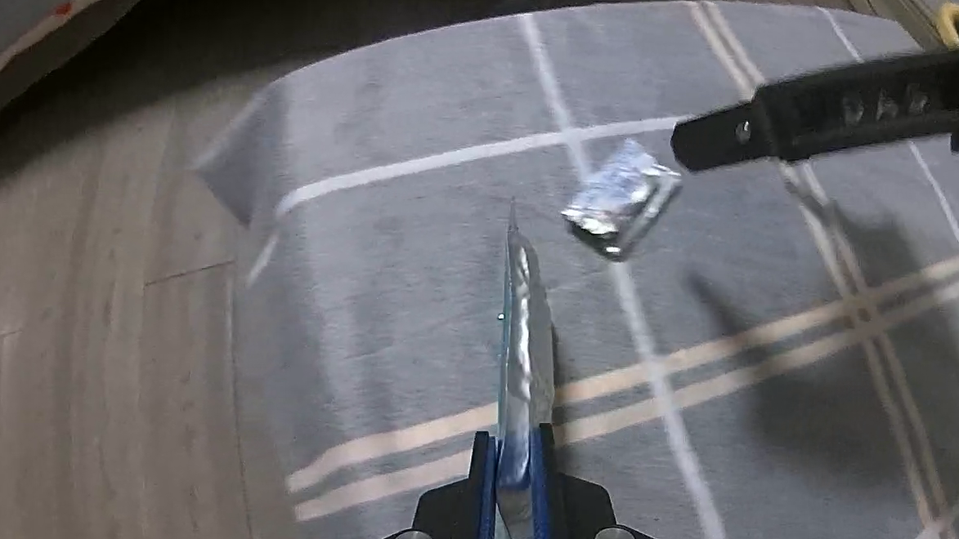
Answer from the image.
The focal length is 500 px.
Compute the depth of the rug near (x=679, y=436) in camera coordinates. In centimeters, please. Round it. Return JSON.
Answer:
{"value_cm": 19}
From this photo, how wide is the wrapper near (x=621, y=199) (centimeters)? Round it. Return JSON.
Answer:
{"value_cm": 4}
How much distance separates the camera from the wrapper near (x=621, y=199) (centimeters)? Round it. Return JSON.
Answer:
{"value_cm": 22}
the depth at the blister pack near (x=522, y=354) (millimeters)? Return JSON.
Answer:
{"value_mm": 126}
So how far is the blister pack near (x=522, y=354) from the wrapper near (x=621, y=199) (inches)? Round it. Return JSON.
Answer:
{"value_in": 5}
